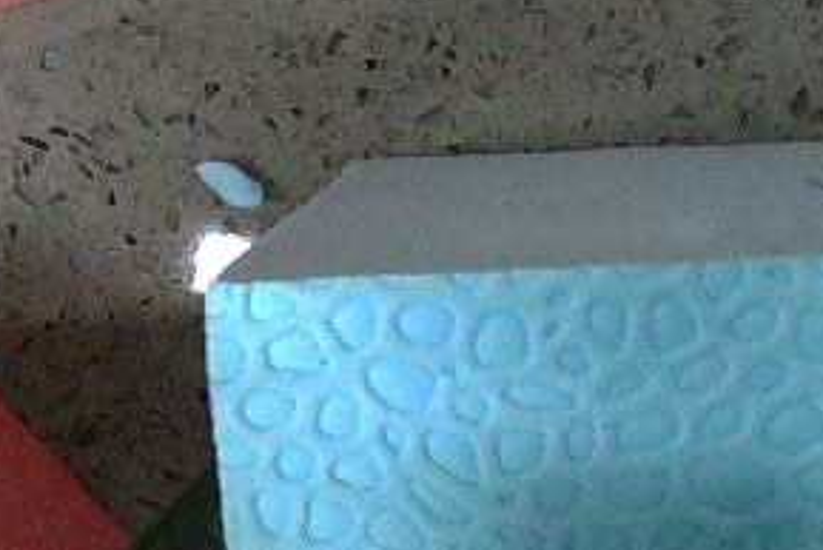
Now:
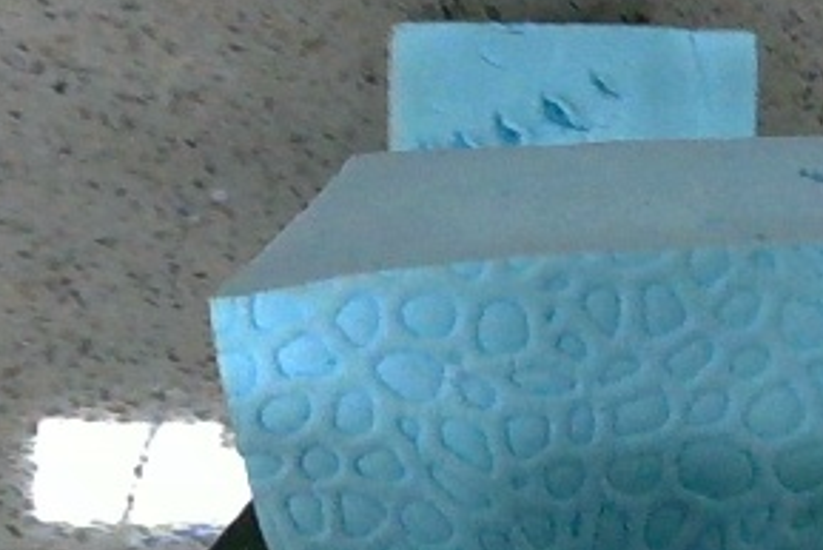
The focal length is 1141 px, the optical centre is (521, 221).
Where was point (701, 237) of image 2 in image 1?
moved
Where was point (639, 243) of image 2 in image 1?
moved
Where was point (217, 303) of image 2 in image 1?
moved
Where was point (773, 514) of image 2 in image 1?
moved
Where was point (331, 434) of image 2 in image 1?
moved
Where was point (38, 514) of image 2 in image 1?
out of view
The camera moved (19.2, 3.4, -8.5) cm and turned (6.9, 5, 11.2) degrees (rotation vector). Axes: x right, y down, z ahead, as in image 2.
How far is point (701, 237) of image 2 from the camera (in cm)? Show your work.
Match in image 1: it moved, so can't triangulate
Depth by eye ≈ 7.3 cm
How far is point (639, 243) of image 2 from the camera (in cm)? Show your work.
Match in image 1: it moved, so can't triangulate
Depth by eye ≈ 7.2 cm
